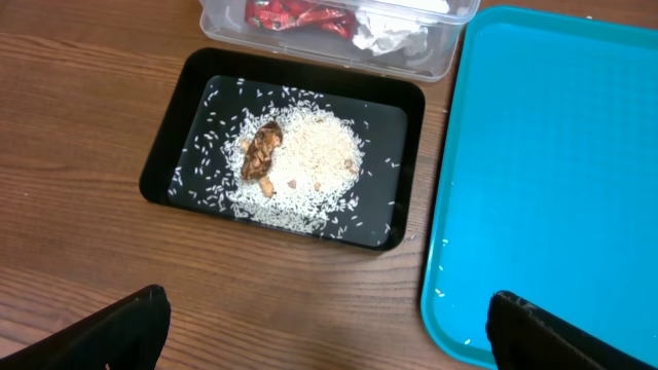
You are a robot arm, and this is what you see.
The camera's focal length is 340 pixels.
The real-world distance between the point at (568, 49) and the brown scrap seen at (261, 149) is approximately 15.3 in.
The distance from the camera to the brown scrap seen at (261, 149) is 14.3 in.
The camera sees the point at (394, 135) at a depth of 15.0 in.
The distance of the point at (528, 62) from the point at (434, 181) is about 7.7 in.
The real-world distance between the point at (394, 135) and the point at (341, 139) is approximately 2.4 in.
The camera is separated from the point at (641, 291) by 12.9 in.
